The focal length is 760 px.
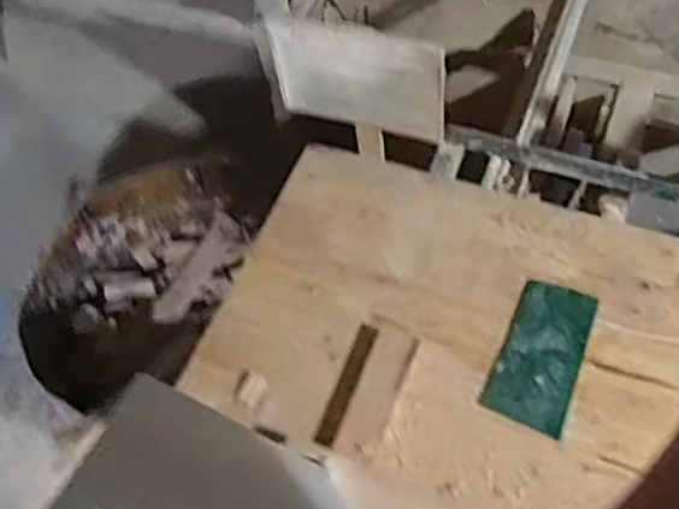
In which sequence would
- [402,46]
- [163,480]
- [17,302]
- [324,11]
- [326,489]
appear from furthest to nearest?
[324,11] → [17,302] → [402,46] → [326,489] → [163,480]

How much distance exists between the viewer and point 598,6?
67.13 inches

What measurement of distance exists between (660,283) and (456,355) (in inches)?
10.21

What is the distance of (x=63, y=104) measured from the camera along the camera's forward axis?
2.236 meters

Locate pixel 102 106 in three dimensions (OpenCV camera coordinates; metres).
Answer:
(-0.728, -0.455, 2.282)

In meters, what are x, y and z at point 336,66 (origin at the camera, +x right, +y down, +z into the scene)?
(-0.004, -0.228, 0.914)

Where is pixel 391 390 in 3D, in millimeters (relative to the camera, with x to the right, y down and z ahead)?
(58, 153, 857)

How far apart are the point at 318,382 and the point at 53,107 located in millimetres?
1679

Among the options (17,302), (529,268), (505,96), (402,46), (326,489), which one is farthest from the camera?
(505,96)

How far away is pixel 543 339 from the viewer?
0.886 metres

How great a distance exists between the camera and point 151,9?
1.742m

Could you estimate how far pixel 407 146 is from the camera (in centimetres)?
104.1

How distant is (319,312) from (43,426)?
3.015ft

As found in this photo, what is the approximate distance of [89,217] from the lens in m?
1.481

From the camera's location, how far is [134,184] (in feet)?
4.916

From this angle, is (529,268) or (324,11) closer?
(529,268)

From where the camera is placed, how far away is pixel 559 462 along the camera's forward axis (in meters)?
0.812

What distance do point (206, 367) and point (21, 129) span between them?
157.0 centimetres

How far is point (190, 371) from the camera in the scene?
889 millimetres

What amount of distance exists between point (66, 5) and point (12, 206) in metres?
0.676

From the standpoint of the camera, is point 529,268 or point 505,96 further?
point 505,96

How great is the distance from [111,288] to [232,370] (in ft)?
2.510

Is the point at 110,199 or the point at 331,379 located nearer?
the point at 331,379
